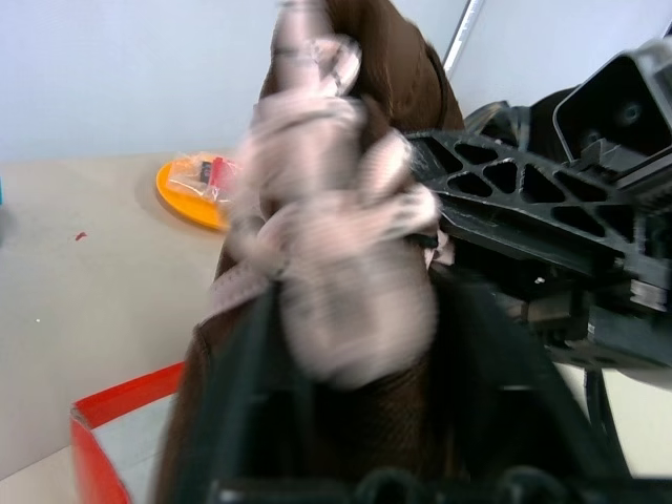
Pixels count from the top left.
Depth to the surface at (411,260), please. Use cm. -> 7.5 cm
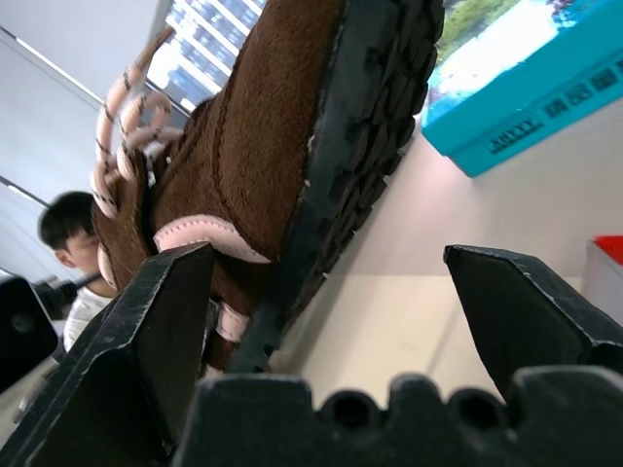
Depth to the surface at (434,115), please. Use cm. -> 41.1 cm
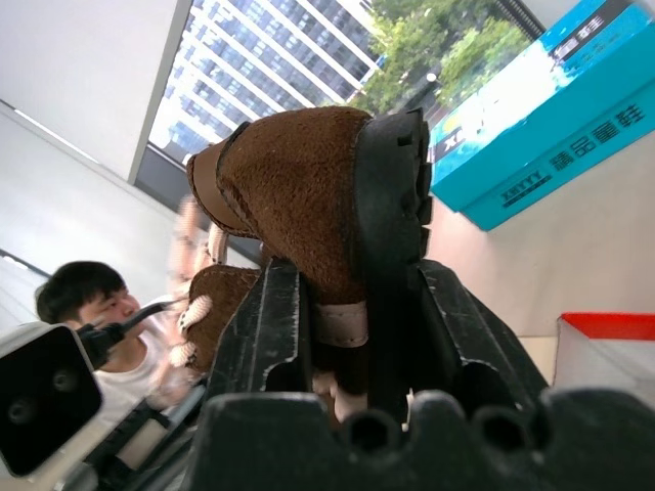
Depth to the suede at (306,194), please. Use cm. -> 8.1 cm
